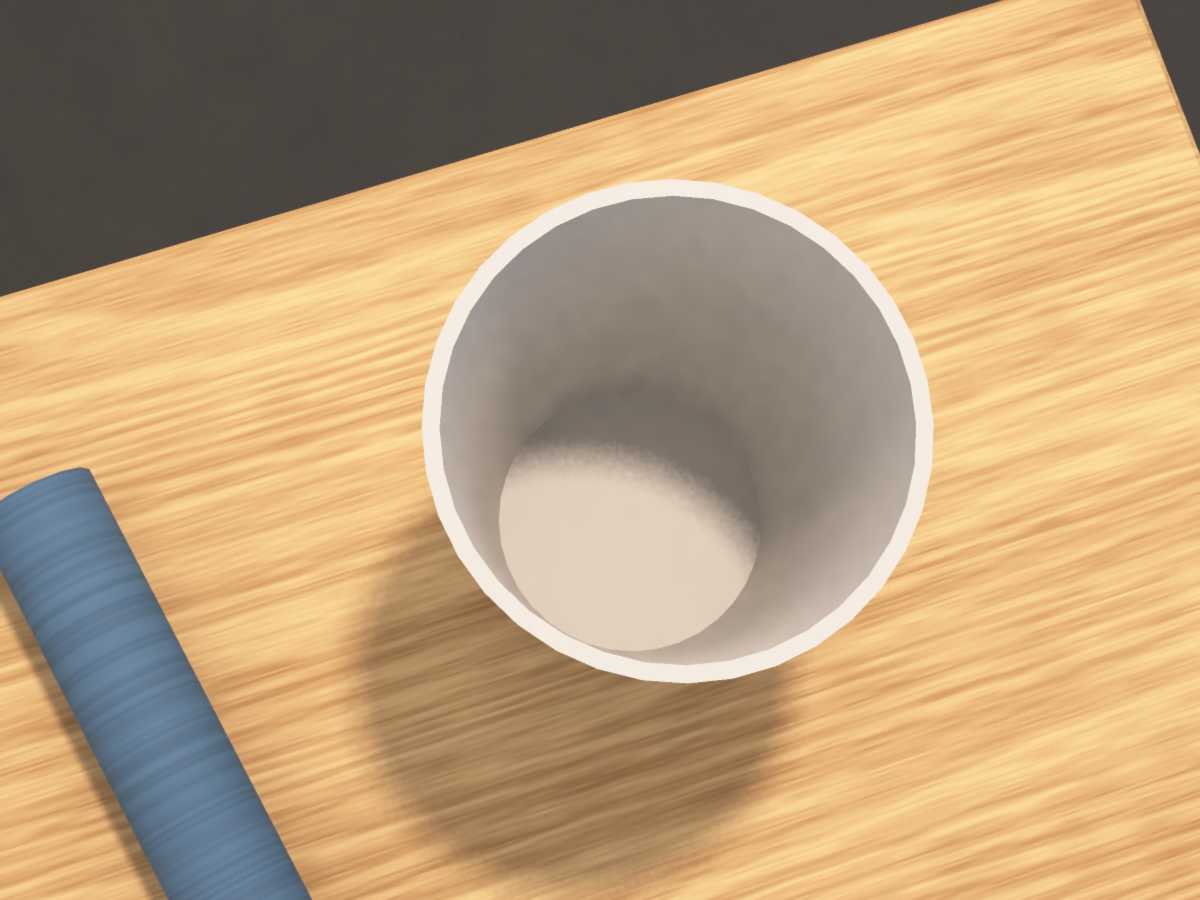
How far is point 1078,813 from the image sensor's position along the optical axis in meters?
0.501

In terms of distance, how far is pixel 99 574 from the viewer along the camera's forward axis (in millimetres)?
472

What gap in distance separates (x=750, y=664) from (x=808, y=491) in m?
0.078

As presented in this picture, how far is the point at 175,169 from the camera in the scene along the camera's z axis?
146.7cm

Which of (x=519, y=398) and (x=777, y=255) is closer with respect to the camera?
(x=777, y=255)

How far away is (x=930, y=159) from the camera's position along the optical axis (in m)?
0.527

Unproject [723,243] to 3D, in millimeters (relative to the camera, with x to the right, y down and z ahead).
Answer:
(22, -37, 431)

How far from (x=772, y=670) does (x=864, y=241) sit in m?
0.097

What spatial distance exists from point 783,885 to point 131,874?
0.134 m

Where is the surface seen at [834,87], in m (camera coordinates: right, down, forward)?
(0.052, -0.080, 0.529)

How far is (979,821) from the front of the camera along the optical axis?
19.67 inches

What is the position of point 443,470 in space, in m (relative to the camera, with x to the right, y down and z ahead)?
(-0.026, 0.003, 0.402)

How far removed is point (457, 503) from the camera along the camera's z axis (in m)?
0.411

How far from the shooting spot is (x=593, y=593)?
0.499 metres

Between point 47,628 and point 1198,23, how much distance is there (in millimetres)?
1214

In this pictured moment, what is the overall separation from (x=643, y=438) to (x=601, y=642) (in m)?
0.044

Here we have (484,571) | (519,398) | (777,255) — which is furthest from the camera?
(519,398)

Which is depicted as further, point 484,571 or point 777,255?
point 777,255

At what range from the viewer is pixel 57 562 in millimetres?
471

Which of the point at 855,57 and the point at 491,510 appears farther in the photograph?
the point at 855,57

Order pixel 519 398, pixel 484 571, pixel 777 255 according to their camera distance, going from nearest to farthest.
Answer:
pixel 484 571 < pixel 777 255 < pixel 519 398

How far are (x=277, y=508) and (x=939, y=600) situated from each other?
0.142 meters

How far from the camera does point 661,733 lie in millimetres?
498
